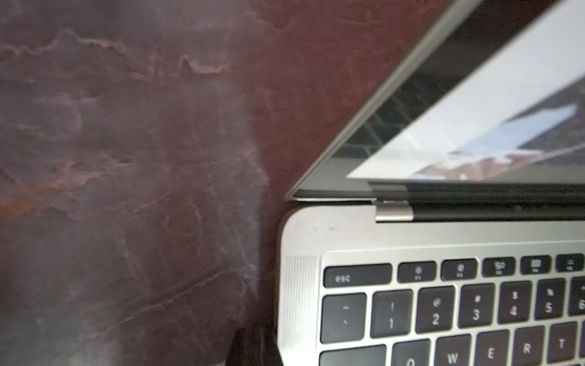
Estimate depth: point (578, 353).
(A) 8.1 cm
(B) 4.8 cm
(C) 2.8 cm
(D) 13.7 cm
(D)
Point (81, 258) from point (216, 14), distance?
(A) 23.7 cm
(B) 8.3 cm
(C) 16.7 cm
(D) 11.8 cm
(B)
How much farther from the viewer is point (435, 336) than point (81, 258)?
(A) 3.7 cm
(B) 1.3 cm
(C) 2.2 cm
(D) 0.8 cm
(A)
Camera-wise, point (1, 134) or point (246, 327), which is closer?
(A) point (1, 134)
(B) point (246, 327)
(A)
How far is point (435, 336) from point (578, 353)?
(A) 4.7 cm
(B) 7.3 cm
(B)
